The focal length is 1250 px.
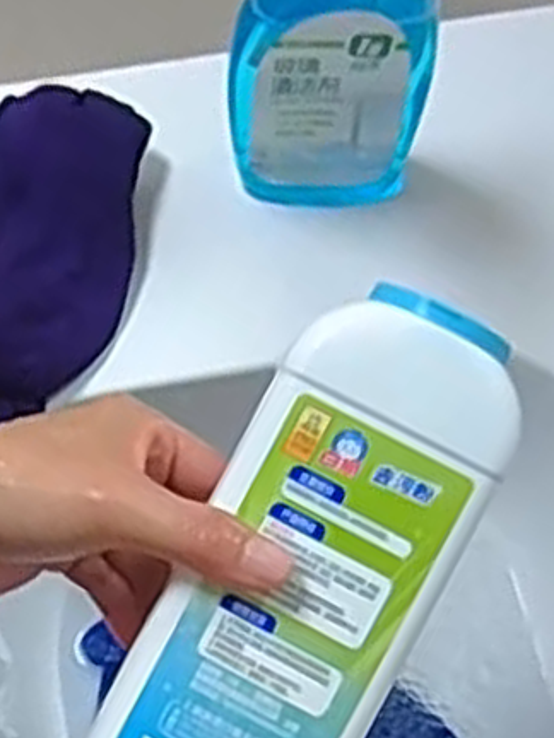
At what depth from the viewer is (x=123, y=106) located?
0.647 meters

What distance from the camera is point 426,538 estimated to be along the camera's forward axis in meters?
0.381

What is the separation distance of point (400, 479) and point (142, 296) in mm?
286

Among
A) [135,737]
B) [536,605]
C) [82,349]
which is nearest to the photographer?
[135,737]

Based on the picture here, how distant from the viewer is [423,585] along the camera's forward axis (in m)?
0.380

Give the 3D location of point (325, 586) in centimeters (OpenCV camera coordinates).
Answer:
(1.5, 6.6, 37.9)

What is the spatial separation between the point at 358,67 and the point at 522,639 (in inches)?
12.15

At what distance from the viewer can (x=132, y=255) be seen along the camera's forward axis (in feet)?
2.091

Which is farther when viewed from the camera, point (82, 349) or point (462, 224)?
point (462, 224)

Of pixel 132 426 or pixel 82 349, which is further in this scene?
pixel 82 349

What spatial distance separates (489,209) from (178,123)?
176 mm

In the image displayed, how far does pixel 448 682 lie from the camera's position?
27.24 inches

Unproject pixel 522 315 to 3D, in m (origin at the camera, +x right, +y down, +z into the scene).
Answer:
(0.126, -0.027, 0.665)

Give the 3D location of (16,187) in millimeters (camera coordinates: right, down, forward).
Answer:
(-130, -91, 618)

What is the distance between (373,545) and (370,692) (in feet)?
0.148

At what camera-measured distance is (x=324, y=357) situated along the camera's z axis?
0.384 metres

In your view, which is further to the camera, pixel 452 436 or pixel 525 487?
pixel 525 487

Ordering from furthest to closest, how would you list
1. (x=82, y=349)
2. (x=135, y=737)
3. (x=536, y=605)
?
1. (x=536, y=605)
2. (x=82, y=349)
3. (x=135, y=737)

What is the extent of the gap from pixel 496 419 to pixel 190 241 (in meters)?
0.310

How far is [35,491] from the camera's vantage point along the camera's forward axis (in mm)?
366

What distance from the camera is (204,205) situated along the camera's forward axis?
0.671m

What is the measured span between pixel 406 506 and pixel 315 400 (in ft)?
0.138

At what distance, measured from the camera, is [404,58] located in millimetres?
594
